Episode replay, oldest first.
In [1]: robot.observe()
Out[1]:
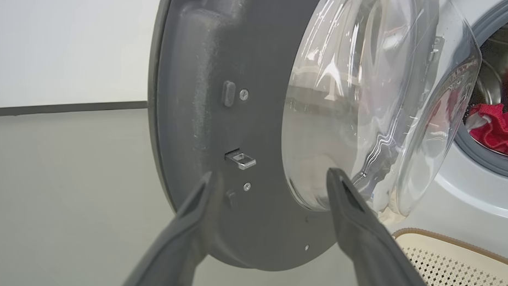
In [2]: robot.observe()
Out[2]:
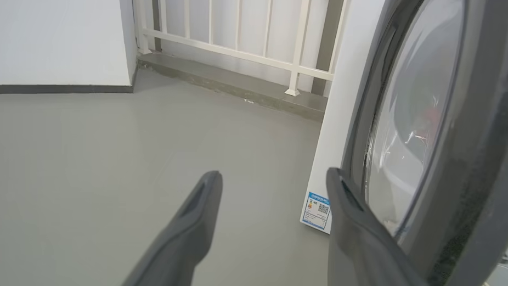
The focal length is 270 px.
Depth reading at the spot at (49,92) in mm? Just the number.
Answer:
1372
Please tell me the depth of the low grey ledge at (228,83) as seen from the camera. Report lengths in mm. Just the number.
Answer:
1431
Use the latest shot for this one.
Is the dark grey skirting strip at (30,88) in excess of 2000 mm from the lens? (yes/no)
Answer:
No.
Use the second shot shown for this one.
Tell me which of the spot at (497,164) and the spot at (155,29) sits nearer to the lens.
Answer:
spot at (497,164)
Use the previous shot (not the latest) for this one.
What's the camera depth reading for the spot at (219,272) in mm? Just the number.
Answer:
606
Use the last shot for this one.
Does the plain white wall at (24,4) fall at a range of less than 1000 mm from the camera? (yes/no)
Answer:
No.
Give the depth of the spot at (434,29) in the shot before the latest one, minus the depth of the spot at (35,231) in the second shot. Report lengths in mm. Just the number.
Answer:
-436
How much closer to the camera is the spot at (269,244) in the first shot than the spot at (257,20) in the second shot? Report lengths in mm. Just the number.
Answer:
1073
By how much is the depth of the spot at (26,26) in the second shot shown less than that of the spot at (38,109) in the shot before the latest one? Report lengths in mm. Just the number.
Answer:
205
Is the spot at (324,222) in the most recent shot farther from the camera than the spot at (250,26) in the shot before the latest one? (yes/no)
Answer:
Yes.
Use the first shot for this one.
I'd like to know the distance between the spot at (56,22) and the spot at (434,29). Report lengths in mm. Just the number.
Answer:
1560
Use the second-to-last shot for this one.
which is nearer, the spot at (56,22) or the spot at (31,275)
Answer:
spot at (31,275)
